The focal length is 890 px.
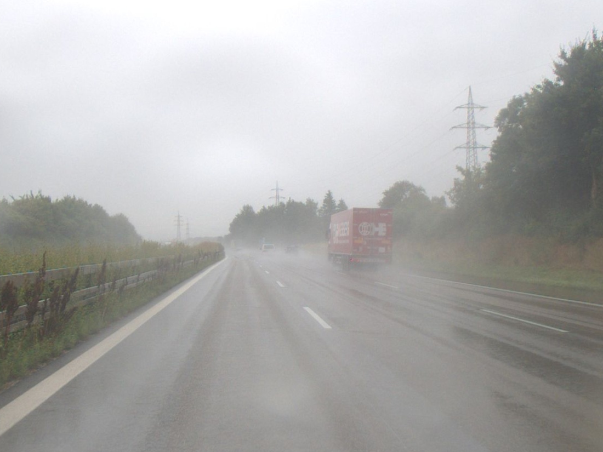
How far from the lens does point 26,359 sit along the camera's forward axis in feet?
35.4

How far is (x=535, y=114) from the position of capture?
55.0m

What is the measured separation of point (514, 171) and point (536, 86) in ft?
36.3

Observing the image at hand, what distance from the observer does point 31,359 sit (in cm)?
1068

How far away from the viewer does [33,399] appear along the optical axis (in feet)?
28.6

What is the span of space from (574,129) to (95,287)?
43.0 m

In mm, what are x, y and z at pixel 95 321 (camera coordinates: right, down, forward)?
(-3776, 1676, 16043)

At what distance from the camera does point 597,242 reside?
148ft

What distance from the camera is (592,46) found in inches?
2176

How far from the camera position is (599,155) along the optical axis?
174ft

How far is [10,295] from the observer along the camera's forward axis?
1186cm

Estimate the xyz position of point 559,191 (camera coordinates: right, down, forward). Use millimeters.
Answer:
(17636, -2229, 61433)

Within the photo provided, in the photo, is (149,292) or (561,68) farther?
(561,68)

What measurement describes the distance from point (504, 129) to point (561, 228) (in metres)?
14.7

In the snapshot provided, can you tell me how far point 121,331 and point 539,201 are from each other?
182ft

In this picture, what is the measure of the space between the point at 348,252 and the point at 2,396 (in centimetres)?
4802

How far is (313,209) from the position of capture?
56745 millimetres

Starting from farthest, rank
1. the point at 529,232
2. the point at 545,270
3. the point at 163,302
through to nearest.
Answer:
the point at 529,232
the point at 545,270
the point at 163,302

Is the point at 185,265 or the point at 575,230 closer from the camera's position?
the point at 185,265

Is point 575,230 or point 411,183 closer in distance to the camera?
point 575,230

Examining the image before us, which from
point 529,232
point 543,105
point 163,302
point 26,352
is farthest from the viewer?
point 529,232

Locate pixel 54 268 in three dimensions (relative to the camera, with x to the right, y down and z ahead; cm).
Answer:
(-460, 75, 1631)

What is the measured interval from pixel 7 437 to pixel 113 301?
11272 mm
